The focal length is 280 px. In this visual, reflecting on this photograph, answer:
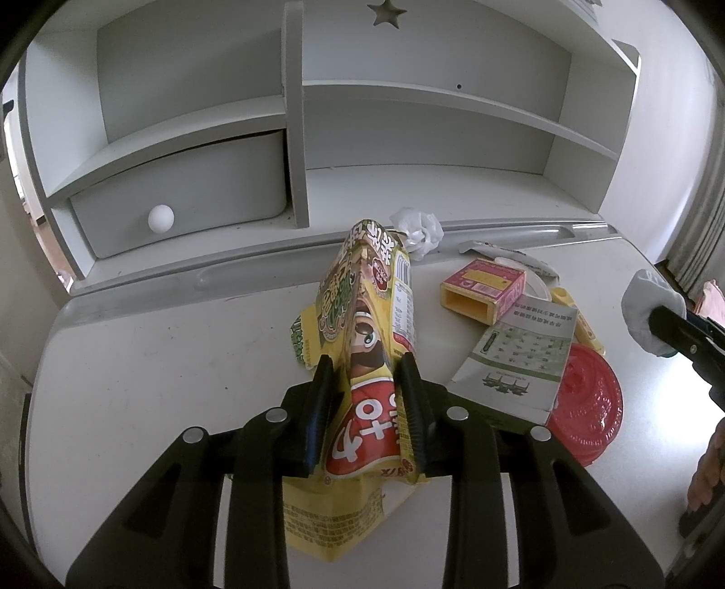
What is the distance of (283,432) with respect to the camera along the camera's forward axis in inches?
2.72

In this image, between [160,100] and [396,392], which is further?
[160,100]

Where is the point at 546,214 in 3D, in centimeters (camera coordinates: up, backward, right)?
(10.2, -26.7, 22.8)

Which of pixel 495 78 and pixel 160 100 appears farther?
pixel 495 78

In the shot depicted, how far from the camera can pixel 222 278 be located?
0.177 m

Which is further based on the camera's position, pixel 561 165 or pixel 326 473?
pixel 561 165

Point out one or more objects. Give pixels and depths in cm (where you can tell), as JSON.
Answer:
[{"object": "folded green-and-white printed leaflet", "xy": [521, 358]}, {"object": "scrunched white tissue", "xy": [419, 229]}, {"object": "crumpled yellow-and-red snack bag", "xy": [369, 317], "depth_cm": 11.0}, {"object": "small pink-and-yellow open carton", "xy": [483, 290], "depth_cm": 15.8}]

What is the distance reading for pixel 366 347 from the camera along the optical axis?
3.98 inches

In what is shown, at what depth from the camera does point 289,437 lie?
70 millimetres

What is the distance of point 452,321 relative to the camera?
0.167 m

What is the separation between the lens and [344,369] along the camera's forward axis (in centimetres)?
9.9

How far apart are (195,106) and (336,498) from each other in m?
0.309

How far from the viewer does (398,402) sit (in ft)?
0.286

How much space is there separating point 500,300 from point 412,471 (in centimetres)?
11.7

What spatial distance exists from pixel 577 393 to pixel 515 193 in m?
0.268

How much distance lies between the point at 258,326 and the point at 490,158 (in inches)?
14.40

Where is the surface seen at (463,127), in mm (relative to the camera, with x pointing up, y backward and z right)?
(213, -280, 133)

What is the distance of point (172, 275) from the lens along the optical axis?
0.169m
